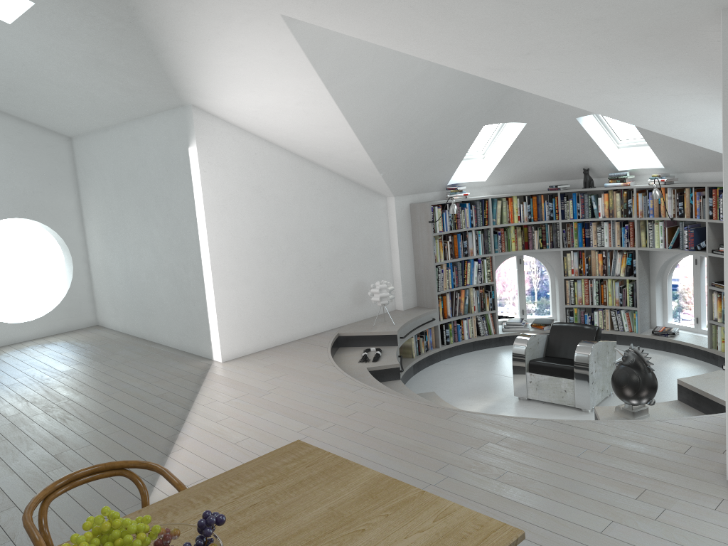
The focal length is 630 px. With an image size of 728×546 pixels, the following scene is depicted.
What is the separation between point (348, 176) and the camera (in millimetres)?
7515

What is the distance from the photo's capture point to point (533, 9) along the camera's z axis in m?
3.43

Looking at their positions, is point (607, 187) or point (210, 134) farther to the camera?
point (607, 187)

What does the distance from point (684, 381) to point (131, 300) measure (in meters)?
6.21

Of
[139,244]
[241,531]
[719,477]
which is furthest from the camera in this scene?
[139,244]

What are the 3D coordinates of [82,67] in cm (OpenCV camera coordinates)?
(-260, -172, 582)

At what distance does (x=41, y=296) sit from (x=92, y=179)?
496cm

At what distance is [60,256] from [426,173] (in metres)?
10.9

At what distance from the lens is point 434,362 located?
26.5ft

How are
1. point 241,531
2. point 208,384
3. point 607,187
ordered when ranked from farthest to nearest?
point 607,187 → point 208,384 → point 241,531

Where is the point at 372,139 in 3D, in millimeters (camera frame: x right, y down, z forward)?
(89, -1139, 6276)

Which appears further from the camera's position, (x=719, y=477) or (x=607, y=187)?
(x=607, y=187)

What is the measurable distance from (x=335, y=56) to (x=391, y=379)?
3.34 meters

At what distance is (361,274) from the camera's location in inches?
307

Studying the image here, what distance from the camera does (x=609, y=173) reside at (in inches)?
315

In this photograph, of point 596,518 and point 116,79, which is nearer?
point 596,518

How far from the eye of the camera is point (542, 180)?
28.2ft

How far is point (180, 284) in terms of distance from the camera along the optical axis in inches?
271

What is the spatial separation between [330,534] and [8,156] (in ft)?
26.2

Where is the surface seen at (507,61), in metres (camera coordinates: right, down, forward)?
(0.92, -1.23, 4.04)

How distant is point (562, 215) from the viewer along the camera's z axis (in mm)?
8360

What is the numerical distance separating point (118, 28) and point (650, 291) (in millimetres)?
6902

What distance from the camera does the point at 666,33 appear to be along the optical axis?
3.39 metres
